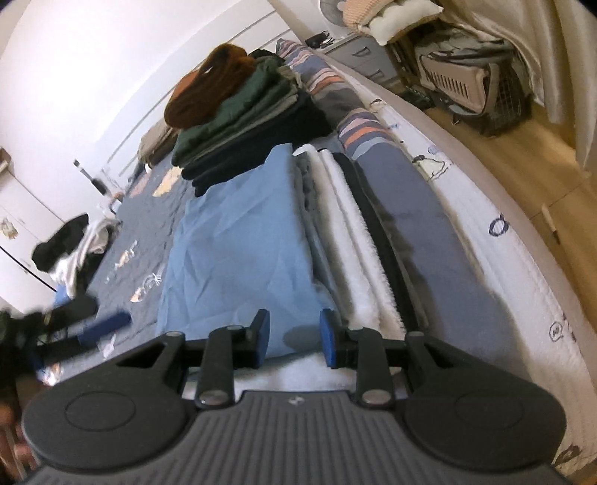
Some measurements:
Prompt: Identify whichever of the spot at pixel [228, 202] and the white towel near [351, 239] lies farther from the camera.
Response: the spot at pixel [228, 202]

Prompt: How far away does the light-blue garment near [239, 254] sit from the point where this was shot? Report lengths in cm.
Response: 24.5 cm

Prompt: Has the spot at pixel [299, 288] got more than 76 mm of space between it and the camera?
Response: yes

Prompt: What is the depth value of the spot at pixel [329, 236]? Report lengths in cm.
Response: 22.0 cm

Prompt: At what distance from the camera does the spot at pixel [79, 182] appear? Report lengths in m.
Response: 1.990 m

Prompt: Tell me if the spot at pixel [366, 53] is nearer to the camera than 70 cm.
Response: no

